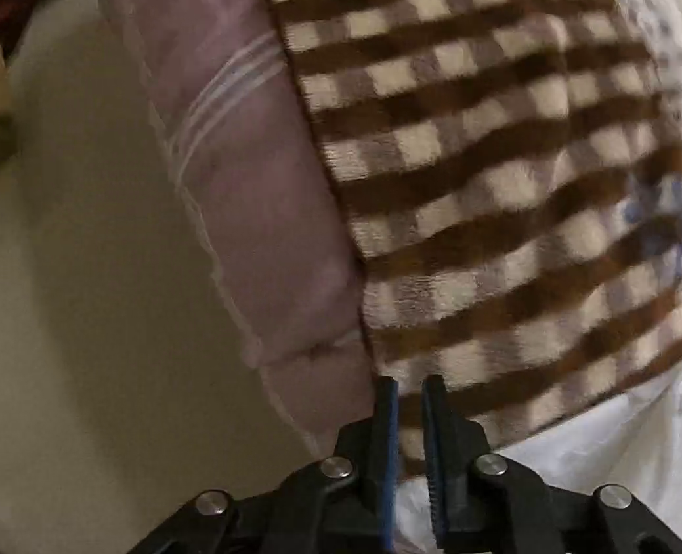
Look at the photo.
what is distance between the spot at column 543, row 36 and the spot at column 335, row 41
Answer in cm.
Around 10.2 centimeters, point to point.
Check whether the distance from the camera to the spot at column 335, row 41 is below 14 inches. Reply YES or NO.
YES
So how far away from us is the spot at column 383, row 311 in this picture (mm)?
159 millimeters, roughly.
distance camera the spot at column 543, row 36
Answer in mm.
Looks like 158 millimeters.
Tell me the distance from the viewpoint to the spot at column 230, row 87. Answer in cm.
The depth is 16.9 centimeters.
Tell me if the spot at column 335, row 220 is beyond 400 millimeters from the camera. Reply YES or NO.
NO
